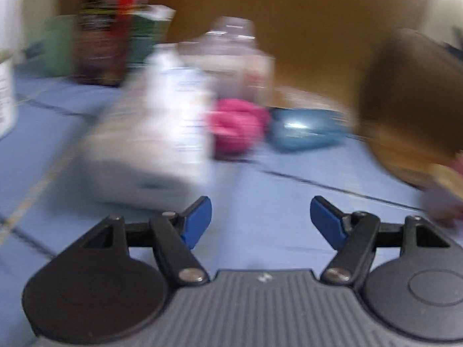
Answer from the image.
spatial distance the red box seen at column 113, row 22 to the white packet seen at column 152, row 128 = 0.24m
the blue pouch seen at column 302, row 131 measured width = 0.06m
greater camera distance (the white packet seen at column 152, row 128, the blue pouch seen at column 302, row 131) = the blue pouch
